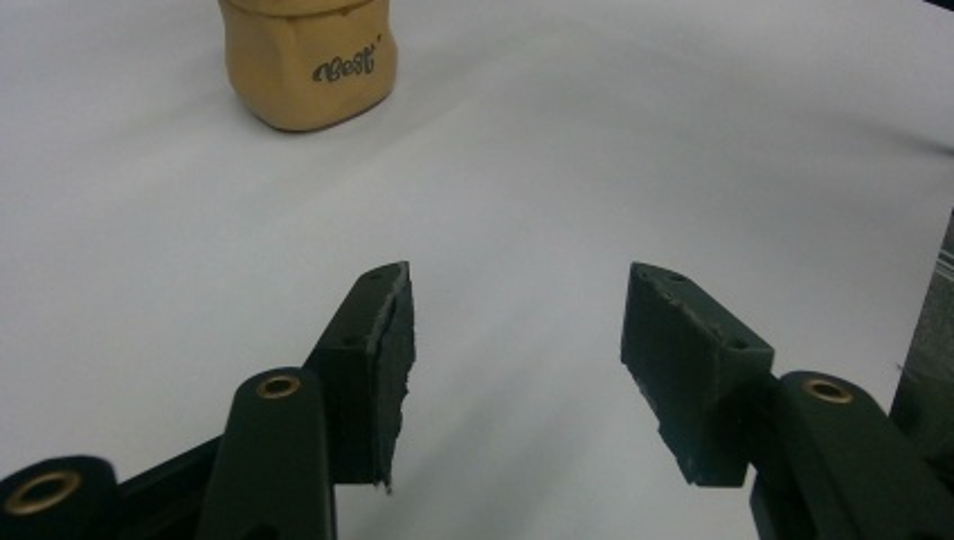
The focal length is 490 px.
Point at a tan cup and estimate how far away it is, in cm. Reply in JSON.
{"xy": [309, 48], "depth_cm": 21.6}
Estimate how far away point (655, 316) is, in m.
0.090
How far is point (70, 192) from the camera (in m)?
0.217
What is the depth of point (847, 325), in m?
0.217
